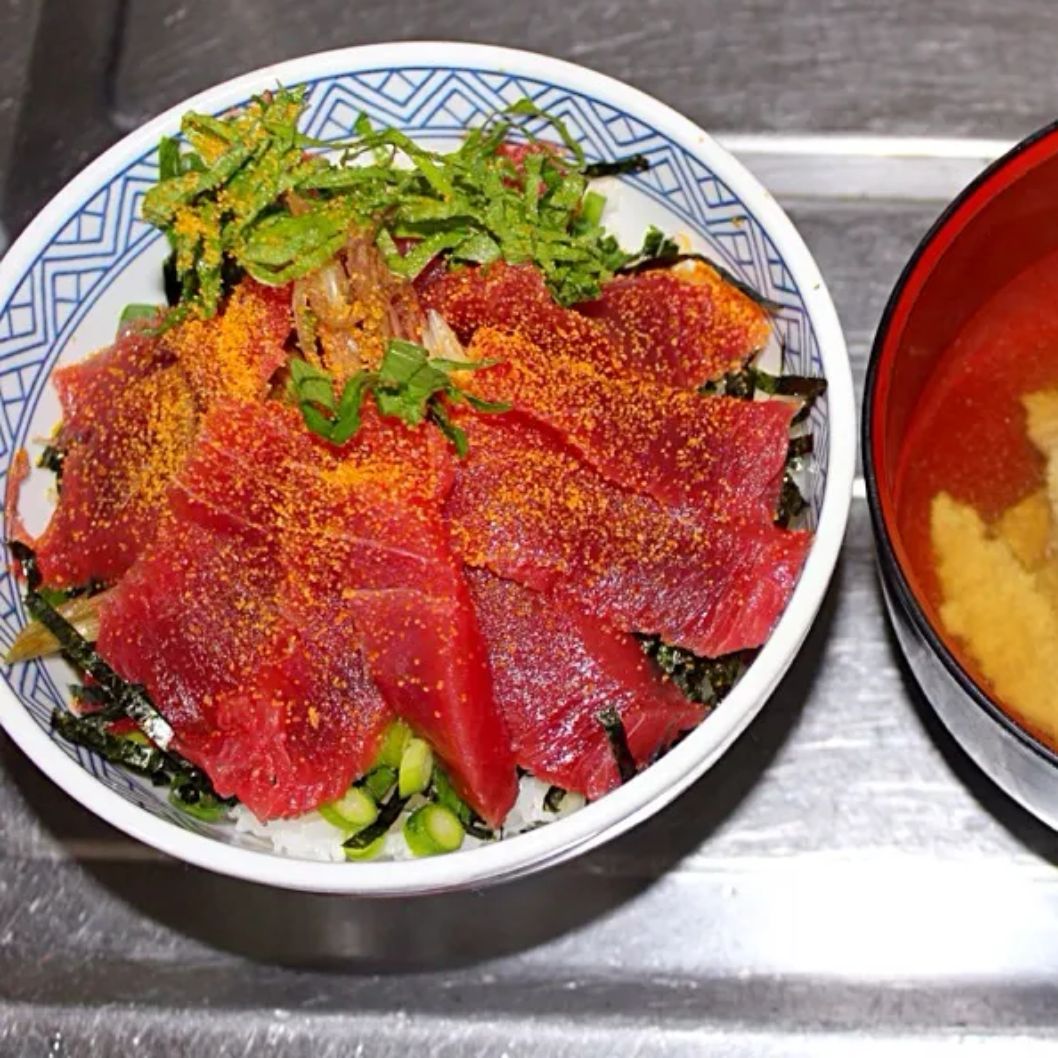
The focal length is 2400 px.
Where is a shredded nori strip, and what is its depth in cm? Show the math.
Pixel: (141, 759)
Endpoints: (54, 711), (228, 807)
Size in the image = sqrt((228 - 54)**2 + (807 - 711)**2) = 199 px
Physical size ~ 3.2 cm
Distance = focal length * physical size / size in the image = 2400 * 3.2 / 199 = 38.6 cm
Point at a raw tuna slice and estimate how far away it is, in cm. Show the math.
Pixel: (309, 611)
Endpoints: (205, 419), (490, 818)
Size in the image = sqrt((490 - 205)**2 + (818 - 419)**2) = 490 px
Physical size ~ 7.8 cm
Distance = focal length * physical size / size in the image = 2400 * 7.8 / 490 = 38.2 cm
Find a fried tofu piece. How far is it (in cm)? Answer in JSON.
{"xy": [1042, 652], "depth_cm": 40.5}
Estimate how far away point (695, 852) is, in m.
0.444
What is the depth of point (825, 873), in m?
0.443
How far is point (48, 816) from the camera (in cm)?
44.6
